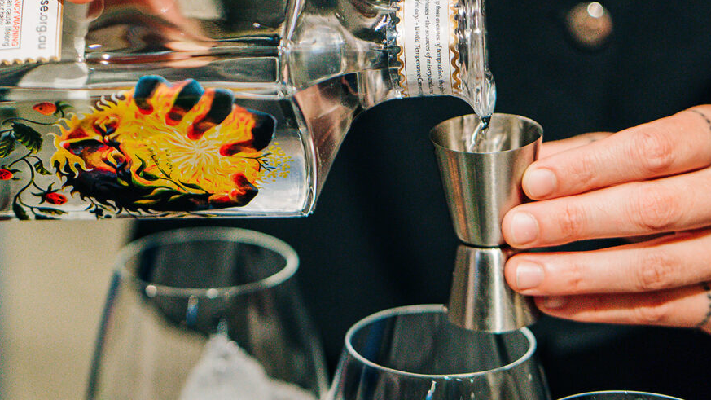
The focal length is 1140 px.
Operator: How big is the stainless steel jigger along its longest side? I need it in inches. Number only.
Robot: 3.0
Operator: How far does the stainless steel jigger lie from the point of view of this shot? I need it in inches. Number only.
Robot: 16.2
